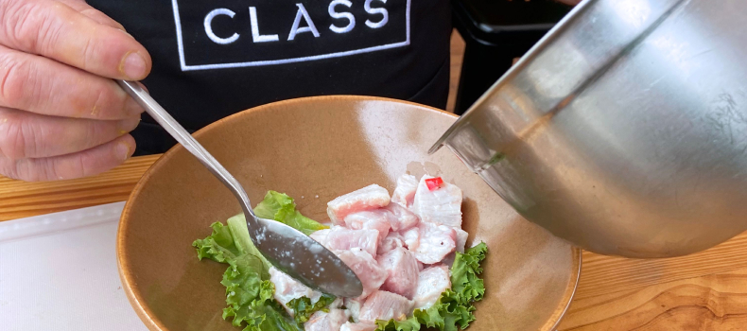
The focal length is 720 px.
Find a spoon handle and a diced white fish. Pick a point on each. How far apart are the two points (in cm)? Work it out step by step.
Spoon handle: at (188, 143), depth ≈ 32.4 cm
Diced white fish: at (357, 202), depth ≈ 35.6 cm
Gap in the image plane ≈ 8.0 cm
Depth gap = 35.6 - 32.4 = 3.2 cm
Total distance = sqrt(gap in the image plane^2 + depth gap^2) = sqrt(8.0^2 + 3.2^2) = 8.6 cm
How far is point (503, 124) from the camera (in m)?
0.240
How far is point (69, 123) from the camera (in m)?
0.322
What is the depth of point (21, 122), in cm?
31.9
